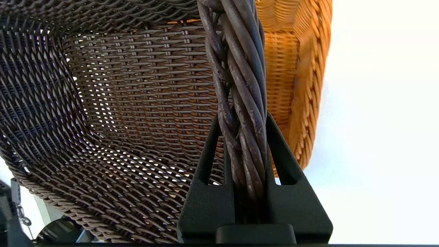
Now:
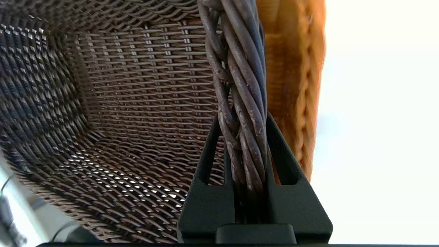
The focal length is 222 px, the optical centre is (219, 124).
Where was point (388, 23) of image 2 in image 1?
[382, 34]
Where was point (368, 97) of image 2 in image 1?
[364, 96]
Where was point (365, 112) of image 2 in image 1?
[361, 108]
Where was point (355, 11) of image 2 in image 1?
[356, 23]
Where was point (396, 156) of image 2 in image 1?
[386, 148]
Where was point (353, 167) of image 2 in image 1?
[348, 157]
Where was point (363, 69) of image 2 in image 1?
[360, 72]
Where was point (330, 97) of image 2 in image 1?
[332, 94]
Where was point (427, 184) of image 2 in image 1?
[410, 174]
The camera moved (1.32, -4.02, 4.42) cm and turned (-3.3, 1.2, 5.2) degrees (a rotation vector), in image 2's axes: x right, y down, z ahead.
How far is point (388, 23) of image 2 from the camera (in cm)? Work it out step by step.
In image 1: (382, 34)
Lens distortion: small
Without the rotation = (382, 34) rotated by (3.3, -1.2, -5.2) degrees = (370, 6)
Disparity in x = 370 - 388 = -18 px
Pixels from centre = 370 - 219 = 151 px
Depth = (focal length * move right - pixels from centre * move ahead) / disparity = (222 * 1.32 - 151 * 4.42) / (-18) = (293.04 - 667.42) / (-18) = -374.38 / (-18) = 20.8 cm
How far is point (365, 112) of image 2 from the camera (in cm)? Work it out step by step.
In image 1: (361, 108)
Lens distortion: small
Without the rotation = (361, 108) rotated by (3.3, -1.2, -5.2) degrees = (353, 83)
Disparity in y = 83 - 112 = -29 px
Pixels from centre = 83 - 124 = -41 px
Depth = (focal length * move down - pixels from centre * move ahead) / disparity = (222 * (-4.02) - (-41) * 4.42) / (-29) = (-892.44 - (-181.22)) / (-29) = -711.22 / (-29) = 24.5 cm
